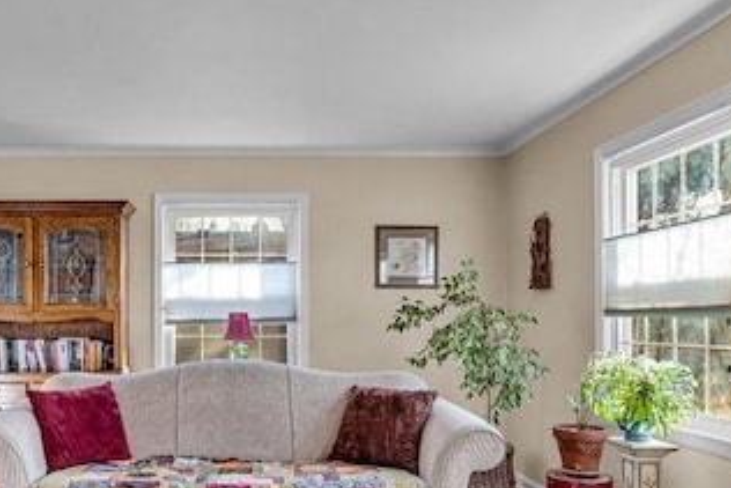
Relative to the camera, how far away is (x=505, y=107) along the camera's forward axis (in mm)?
4595

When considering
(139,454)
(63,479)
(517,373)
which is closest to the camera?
(63,479)

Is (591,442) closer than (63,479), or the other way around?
(63,479)

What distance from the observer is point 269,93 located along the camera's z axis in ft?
13.2

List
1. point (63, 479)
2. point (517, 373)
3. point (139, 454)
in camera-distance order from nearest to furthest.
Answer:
point (63, 479), point (139, 454), point (517, 373)

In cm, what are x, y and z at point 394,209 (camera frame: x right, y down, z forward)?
(18, -24, 549)

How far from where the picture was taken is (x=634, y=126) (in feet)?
12.9

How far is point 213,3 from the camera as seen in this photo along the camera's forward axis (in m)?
2.87

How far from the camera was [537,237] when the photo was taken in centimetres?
497

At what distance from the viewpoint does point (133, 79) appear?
366 cm

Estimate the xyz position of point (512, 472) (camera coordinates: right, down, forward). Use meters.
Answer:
(0.97, 1.57, 4.83)

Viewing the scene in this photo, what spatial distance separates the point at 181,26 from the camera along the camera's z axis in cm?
306

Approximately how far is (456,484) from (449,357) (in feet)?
6.64

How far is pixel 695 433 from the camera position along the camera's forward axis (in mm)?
3323

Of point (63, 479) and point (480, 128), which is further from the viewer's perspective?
point (480, 128)

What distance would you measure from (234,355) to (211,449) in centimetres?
120

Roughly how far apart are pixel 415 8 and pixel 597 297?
200 centimetres

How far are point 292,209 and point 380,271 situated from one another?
0.82 m

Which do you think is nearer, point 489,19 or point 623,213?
point 489,19

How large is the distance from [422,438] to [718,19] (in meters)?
2.22

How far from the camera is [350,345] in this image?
534cm

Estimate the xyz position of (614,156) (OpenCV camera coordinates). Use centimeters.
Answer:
(130, -45, 413)

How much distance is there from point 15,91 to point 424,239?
3.07m
